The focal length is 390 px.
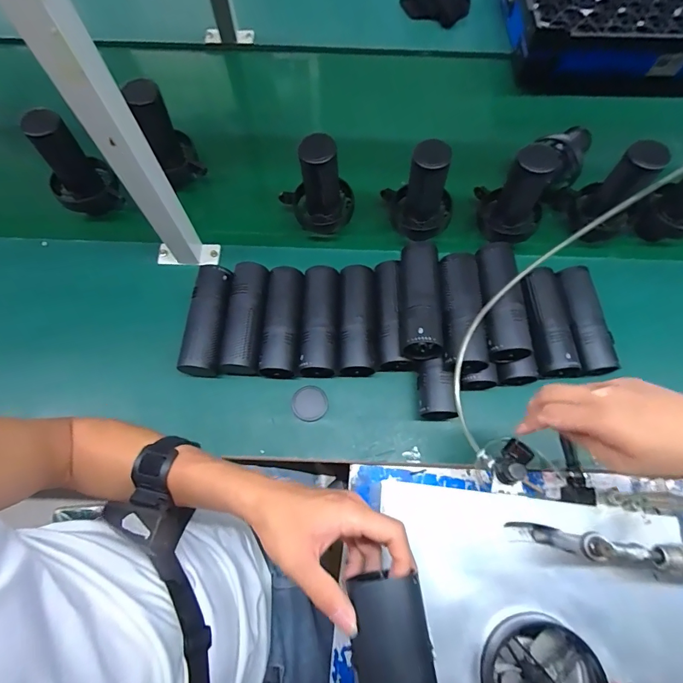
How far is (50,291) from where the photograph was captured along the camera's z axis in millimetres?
676

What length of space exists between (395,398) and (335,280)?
198mm

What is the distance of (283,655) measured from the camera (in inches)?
18.11

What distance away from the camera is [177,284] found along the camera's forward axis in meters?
0.662

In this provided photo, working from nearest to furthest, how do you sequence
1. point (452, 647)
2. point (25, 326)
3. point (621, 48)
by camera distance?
point (452, 647) → point (25, 326) → point (621, 48)

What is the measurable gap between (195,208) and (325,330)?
0.388 meters

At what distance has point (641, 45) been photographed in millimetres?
788

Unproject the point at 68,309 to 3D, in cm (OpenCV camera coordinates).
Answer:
(-46.4, -5.4, 66.9)

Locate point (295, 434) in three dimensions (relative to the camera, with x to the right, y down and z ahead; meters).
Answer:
(-0.067, 0.135, 0.568)

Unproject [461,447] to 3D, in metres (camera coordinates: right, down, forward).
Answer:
(0.167, 0.149, 0.548)

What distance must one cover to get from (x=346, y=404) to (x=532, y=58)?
0.810m

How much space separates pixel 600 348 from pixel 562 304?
80 millimetres

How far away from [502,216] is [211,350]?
1.582 ft

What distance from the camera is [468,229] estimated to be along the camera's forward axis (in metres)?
0.713

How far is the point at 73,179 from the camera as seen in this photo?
0.628 m

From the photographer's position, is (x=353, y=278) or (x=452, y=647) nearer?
(x=452, y=647)

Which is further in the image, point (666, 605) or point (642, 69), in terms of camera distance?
point (642, 69)

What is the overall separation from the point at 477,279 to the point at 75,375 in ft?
2.135

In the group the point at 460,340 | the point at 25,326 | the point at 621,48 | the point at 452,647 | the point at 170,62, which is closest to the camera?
the point at 452,647

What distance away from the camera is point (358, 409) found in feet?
1.901

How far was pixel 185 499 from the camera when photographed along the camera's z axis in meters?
0.349

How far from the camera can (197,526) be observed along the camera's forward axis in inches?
17.14

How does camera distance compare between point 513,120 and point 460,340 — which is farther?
point 513,120
